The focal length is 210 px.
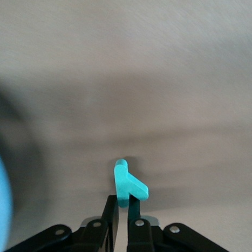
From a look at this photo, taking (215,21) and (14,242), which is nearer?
(215,21)

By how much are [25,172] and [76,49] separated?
9.5 centimetres

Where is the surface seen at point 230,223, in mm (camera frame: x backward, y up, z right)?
(-167, -80, 86)

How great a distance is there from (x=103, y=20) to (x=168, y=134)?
0.083 m

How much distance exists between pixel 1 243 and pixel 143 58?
156 millimetres

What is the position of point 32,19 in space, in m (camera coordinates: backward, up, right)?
(-0.125, 0.062, -0.055)

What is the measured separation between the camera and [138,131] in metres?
0.144

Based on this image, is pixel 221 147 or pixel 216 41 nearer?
pixel 216 41

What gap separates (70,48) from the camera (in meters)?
0.129

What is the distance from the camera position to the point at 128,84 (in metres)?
0.135

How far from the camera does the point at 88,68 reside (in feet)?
0.435

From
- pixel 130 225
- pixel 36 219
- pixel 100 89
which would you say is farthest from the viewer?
pixel 36 219

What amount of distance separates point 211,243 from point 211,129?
74 mm

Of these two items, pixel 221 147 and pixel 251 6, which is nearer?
pixel 251 6

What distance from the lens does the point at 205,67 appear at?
130 mm

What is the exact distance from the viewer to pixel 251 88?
13.3 centimetres

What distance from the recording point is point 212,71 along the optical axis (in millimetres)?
131

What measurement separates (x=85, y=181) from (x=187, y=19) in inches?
5.05

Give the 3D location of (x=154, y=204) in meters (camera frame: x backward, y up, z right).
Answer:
(-0.162, -0.061, 0.022)

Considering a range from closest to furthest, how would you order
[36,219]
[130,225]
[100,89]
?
[130,225] → [100,89] → [36,219]

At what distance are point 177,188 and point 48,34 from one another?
0.449 feet

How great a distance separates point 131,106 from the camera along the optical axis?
0.139m

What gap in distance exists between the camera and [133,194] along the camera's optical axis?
145mm
